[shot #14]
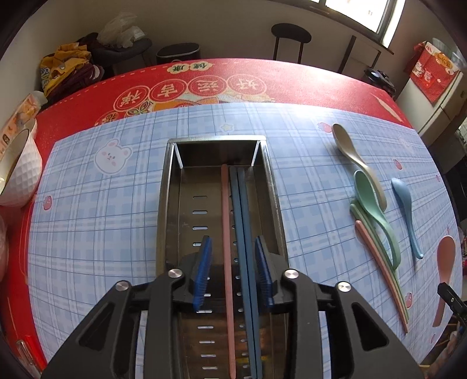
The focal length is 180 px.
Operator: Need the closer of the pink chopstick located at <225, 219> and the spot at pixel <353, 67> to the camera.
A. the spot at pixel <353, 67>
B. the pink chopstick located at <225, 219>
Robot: B.
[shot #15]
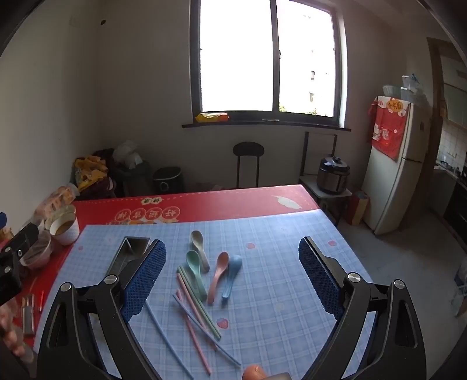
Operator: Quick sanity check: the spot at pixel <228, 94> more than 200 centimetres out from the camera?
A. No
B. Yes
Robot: A.
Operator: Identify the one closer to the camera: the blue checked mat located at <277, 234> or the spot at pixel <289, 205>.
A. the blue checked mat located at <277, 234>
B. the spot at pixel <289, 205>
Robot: A.
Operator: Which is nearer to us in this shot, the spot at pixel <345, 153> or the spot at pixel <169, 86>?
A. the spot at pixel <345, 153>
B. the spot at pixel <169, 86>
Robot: B.
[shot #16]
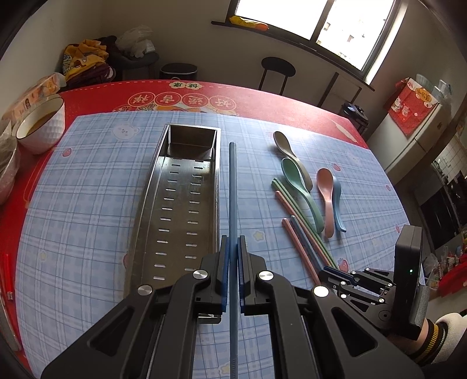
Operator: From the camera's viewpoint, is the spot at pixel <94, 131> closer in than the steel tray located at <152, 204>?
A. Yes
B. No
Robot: B.
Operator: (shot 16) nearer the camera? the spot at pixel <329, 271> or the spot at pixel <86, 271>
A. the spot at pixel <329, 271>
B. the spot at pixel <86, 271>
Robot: B.
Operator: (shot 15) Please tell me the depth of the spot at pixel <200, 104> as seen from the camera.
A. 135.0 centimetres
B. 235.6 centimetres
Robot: A.
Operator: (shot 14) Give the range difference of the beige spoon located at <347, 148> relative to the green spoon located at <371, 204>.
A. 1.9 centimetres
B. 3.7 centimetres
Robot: B.
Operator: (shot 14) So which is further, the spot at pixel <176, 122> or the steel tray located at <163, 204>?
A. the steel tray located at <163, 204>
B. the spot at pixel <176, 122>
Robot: B.
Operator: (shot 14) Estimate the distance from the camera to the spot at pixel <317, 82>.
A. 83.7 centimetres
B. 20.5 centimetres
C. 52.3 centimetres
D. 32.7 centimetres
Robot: D.
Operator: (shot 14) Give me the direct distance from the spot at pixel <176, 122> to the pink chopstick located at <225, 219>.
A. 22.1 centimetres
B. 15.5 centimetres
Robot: B.
